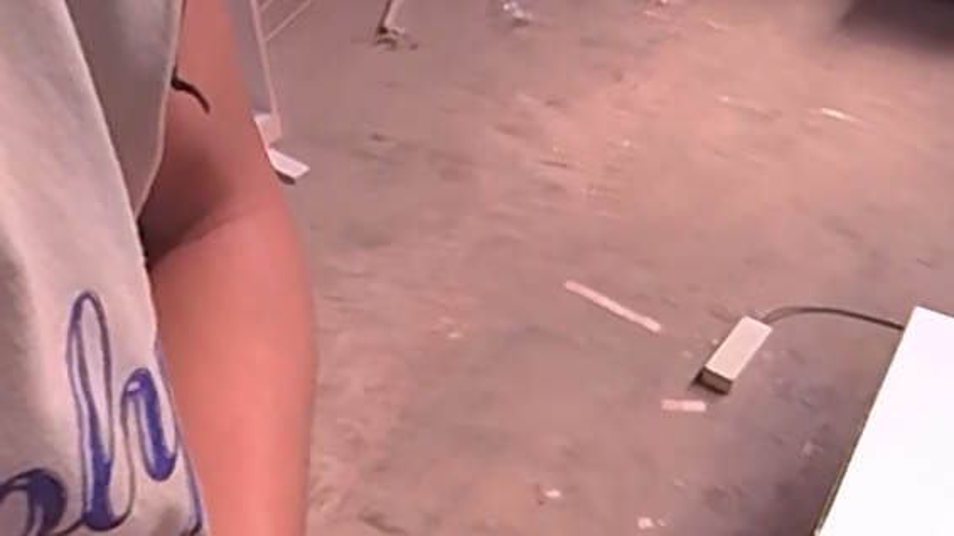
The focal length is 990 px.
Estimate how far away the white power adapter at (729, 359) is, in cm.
175.5
